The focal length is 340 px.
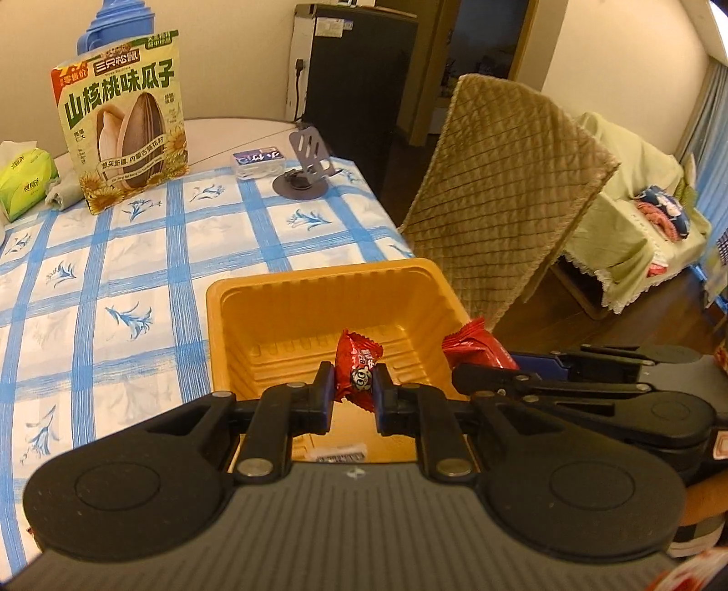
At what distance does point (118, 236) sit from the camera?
0.384 m

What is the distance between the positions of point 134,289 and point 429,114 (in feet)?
8.910

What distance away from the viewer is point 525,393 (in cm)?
14.2

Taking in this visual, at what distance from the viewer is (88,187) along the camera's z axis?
0.376m

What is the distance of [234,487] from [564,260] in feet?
6.785

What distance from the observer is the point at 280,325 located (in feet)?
1.000

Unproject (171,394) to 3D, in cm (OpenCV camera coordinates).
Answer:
(-16.3, 9.5, 25.9)

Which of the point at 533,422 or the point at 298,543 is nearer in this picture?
the point at 298,543

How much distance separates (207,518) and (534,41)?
206.9 cm

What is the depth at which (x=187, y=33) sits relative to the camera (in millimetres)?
753

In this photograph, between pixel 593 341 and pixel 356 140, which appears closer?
pixel 356 140

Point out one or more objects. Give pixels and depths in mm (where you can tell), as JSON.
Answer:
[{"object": "phone stand", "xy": [305, 175]}, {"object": "orange plastic basket", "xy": [319, 282], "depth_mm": 297}, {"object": "sunflower-seed bag", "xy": [123, 123], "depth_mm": 362}, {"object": "small red candy", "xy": [360, 368], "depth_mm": 146}, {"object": "white-labelled wrapper", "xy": [339, 453], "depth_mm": 233}]

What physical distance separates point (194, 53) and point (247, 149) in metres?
0.628

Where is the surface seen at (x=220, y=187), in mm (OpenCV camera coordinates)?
(-210, -157, 487)

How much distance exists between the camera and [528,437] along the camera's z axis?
65 mm

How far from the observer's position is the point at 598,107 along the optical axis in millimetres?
1422

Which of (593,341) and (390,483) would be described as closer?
(390,483)

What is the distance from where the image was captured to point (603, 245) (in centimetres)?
136.5
